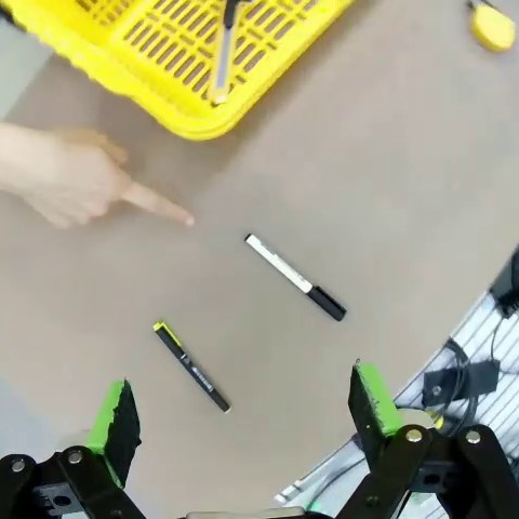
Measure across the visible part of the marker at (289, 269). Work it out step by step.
Real size ≈ 13.6 cm
Edge pixels: (248, 234), (343, 316)
Size in pixels = √((343 − 248)² + (316 − 234)²) = 125 px
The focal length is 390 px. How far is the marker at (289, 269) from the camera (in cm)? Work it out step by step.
Depth = focal length × real size ÷ size in pixels = 390 × 13.6 ÷ 125 = 42.4 cm
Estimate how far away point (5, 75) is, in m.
1.343
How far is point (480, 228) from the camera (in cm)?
38.6
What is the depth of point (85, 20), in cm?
34.3
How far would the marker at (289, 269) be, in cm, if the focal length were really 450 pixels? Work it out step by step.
Depth = focal length × real size ÷ size in pixels = 450 × 13.6 ÷ 125 = 49.0 cm
